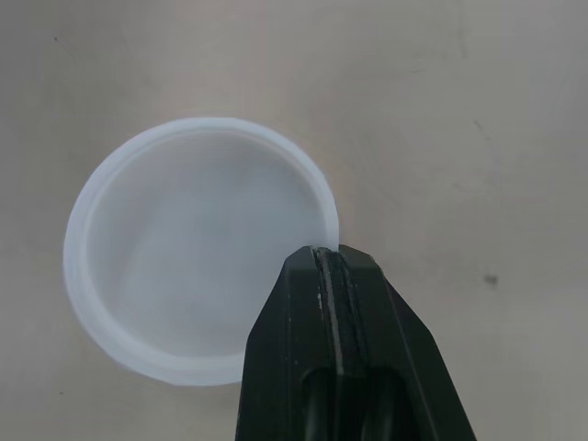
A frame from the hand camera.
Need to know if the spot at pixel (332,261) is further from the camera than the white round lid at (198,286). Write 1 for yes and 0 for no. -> 0
